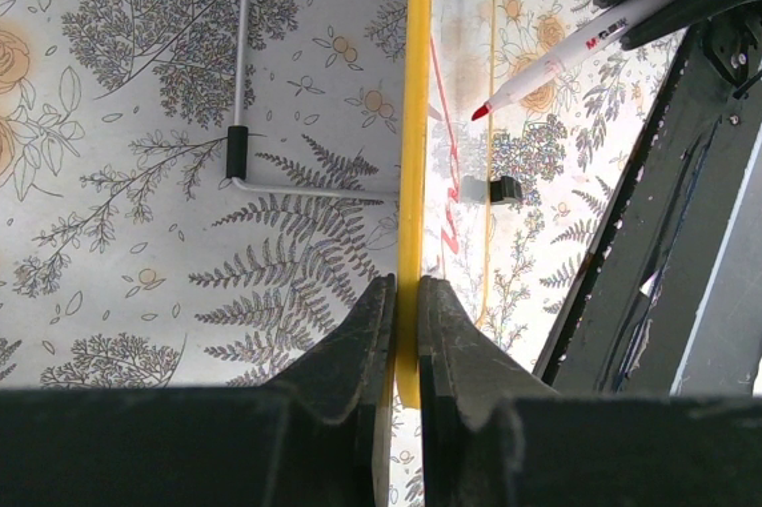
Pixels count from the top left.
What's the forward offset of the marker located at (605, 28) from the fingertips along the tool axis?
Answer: Along where the gripper points, the separation between its tips and the marker located at (605, 28) is 8.8 centimeters.
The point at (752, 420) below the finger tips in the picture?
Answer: Yes.
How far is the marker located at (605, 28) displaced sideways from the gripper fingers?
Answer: The lateral offset of the marker located at (605, 28) from the gripper fingertips is 6.2 centimeters right.
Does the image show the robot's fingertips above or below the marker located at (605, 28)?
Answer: In the image, the robot's fingertips are below the marker located at (605, 28).
